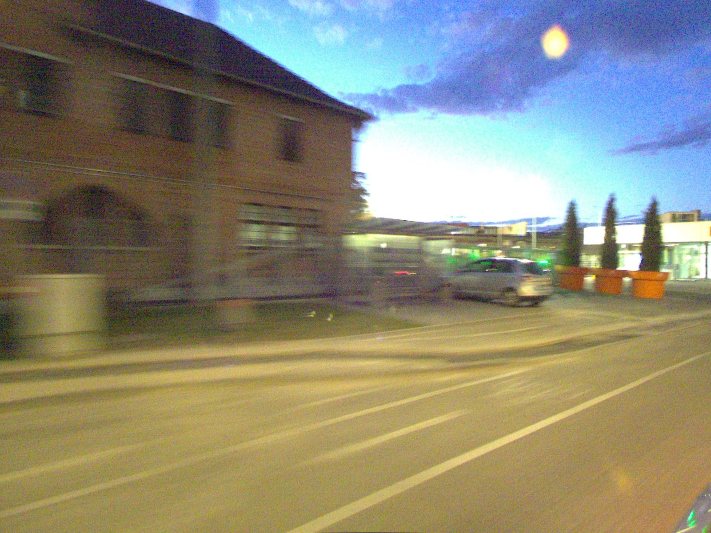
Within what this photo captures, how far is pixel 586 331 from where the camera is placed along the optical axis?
982cm

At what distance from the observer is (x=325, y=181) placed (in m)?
16.4

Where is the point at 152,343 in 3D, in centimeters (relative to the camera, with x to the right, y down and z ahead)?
(-351, 127, 779)

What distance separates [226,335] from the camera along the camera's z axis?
8.18 meters

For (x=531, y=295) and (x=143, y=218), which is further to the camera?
(x=531, y=295)

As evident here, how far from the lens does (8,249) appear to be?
1067 cm

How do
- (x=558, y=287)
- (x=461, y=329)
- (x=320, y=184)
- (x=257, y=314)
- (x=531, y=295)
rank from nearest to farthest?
(x=461, y=329)
(x=257, y=314)
(x=531, y=295)
(x=320, y=184)
(x=558, y=287)

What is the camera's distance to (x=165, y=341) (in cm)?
779

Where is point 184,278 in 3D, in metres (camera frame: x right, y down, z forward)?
(-4.68, 0.31, 12.32)

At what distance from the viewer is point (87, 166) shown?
11.7 metres

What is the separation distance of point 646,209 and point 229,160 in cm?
1859

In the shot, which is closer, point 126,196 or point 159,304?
point 159,304

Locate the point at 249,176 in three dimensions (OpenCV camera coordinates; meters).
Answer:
(-3.44, -2.81, 14.47)

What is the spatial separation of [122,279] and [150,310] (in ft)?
7.10

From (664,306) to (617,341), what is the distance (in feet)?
29.1

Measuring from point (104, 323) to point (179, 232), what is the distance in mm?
4245

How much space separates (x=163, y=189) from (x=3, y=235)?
3786 mm

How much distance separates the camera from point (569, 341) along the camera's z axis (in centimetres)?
872

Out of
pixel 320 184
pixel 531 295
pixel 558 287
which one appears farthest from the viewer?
pixel 558 287

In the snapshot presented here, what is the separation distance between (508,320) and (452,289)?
4.79 metres

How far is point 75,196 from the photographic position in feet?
38.3

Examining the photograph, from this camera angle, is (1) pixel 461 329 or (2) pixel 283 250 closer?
(1) pixel 461 329

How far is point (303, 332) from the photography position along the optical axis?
28.6 feet
